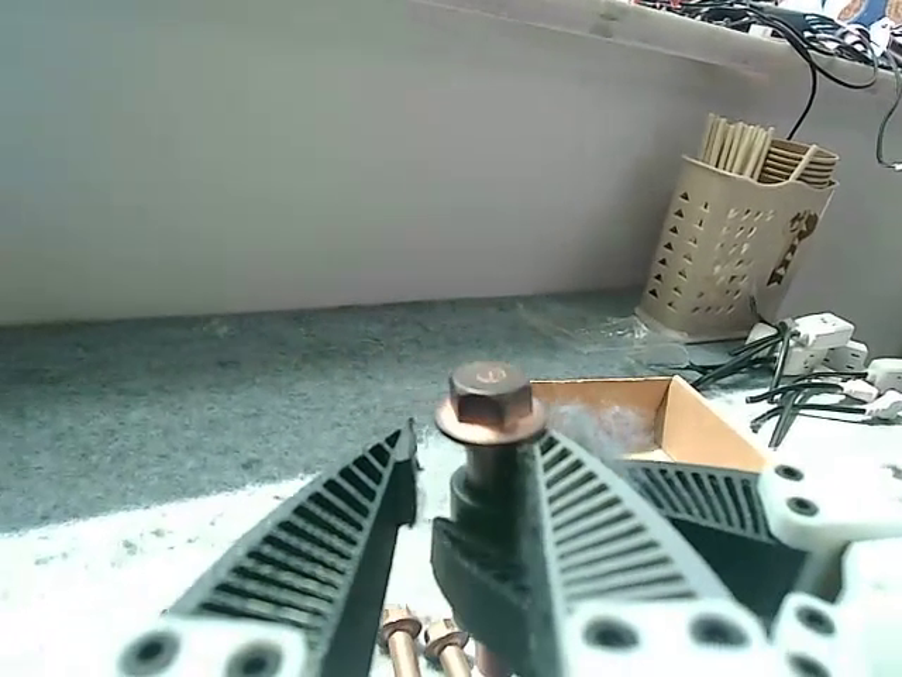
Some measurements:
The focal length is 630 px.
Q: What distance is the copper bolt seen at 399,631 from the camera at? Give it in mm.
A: 265 millimeters
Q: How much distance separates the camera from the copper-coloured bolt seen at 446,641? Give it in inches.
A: 10.4 inches
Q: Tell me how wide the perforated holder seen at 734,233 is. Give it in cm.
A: 13.7 centimeters
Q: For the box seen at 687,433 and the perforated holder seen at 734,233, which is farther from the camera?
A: the perforated holder
